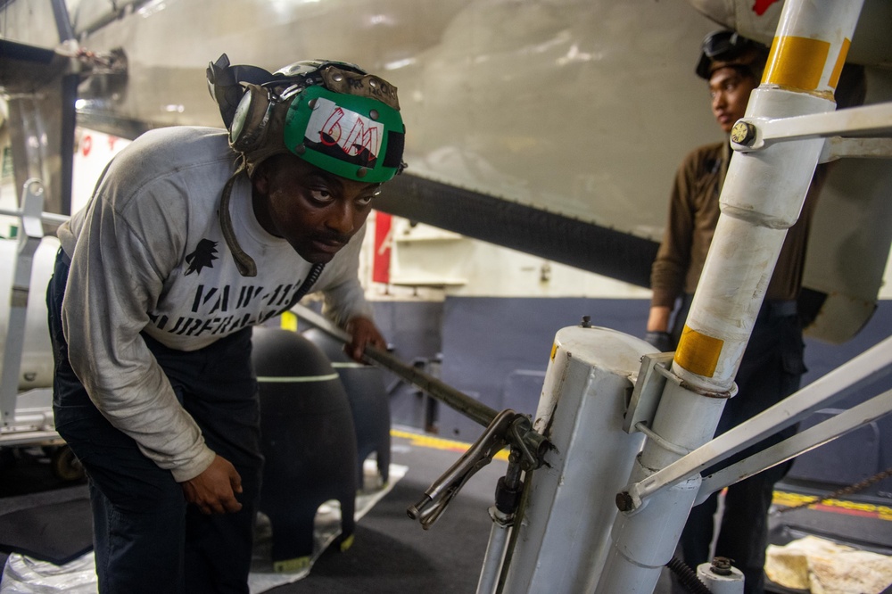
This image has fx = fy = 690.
The actual distance between the green cranial helmet at pixel [307, 125] and the gray long-sleeve shirt at pixel [173, 282] is close to 35.5cm.
Given the green cranial helmet at pixel [307, 125] and the gray long-sleeve shirt at pixel [173, 282], the farther one from the lens is the gray long-sleeve shirt.
The black headset ear cup at pixel [251, 119] sits 98.6cm from the camera.
Looking through the camera, the dark blue trousers at pixel [151, 491] is about 115.0cm away.
